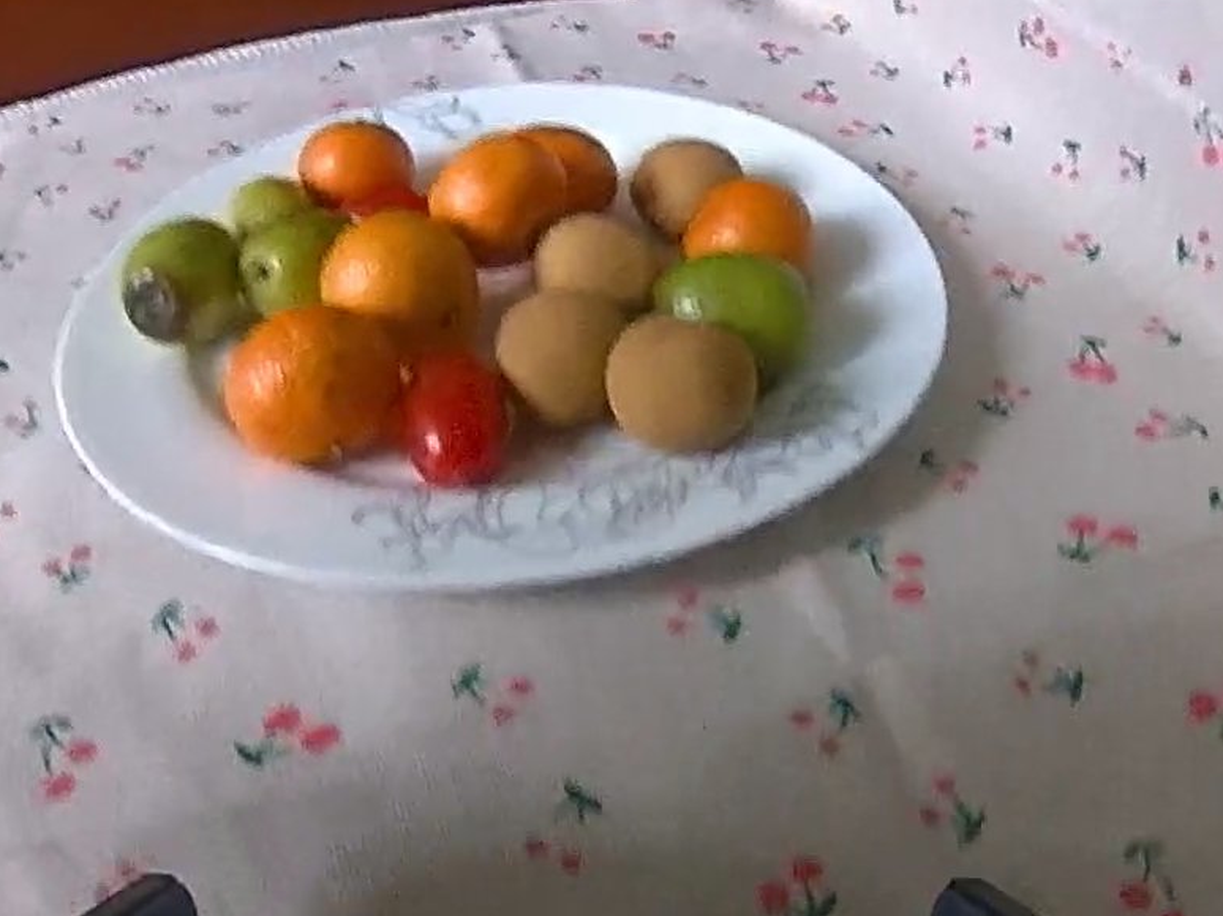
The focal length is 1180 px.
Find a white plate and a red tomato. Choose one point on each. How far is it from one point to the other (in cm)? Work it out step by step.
White plate: pixel (590, 503), depth ≈ 21.1 cm
Red tomato: pixel (459, 417), depth ≈ 21.6 cm
Offset across the image ≈ 2.9 cm
Depth offset = 21.6 - 21.1 = 0.5 cm
Total distance = √(offset across the image² + depth offset²) = √(2.9² + 0.5²) = 2.9 cm
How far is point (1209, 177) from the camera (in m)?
0.252
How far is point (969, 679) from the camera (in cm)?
19.0
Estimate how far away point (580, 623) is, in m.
0.204
